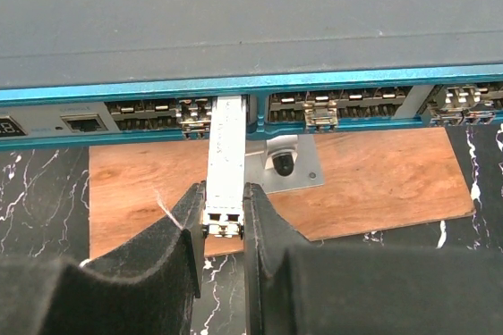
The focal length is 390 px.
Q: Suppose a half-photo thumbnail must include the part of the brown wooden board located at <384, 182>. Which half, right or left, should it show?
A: right
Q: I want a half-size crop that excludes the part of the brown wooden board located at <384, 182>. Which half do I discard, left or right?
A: right
